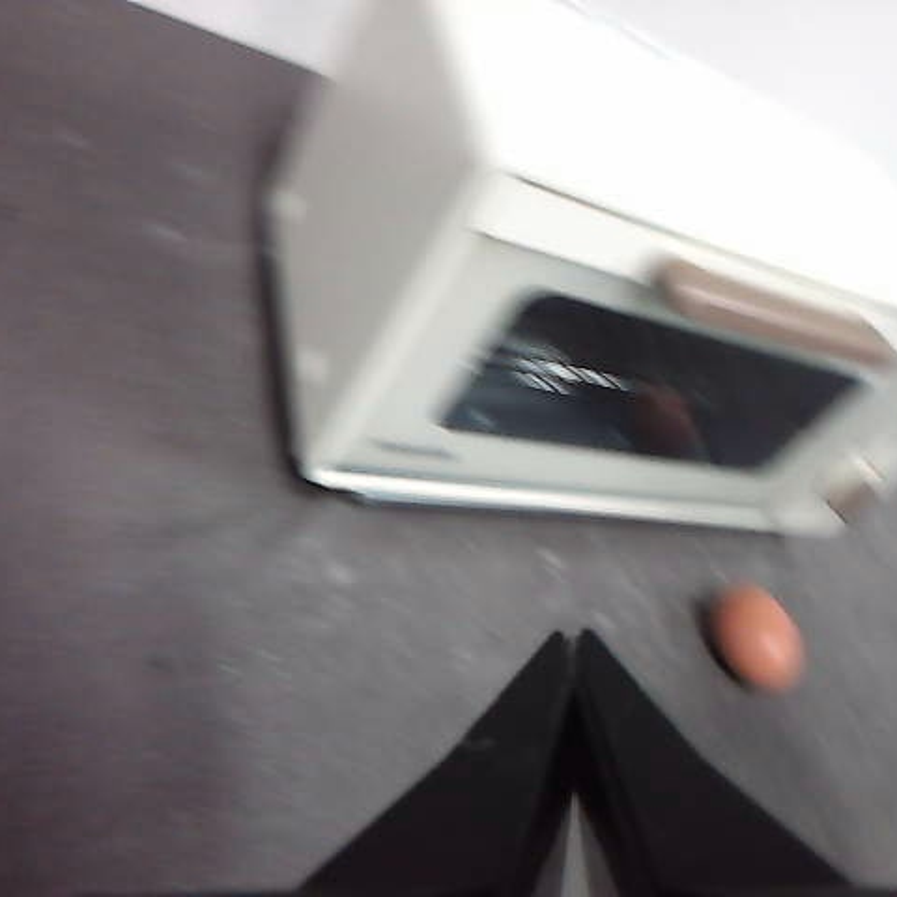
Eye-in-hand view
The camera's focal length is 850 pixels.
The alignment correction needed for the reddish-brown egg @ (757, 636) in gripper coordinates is 101 mm to the right and 192 mm down.
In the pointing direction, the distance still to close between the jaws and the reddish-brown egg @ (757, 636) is 302 mm.
